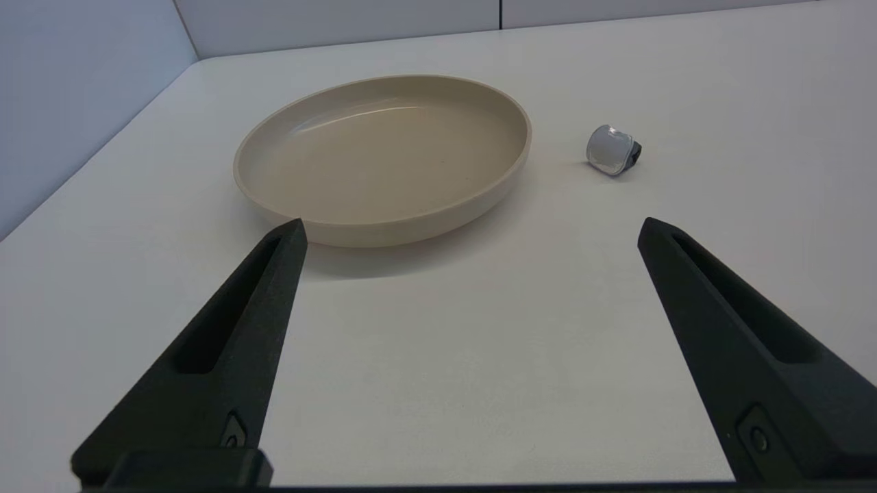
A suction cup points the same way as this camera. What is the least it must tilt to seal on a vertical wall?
~41°.
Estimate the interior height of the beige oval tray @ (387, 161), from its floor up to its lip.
~0.028 metres.
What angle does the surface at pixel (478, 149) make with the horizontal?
~11°.
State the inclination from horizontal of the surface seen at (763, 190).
~0°.
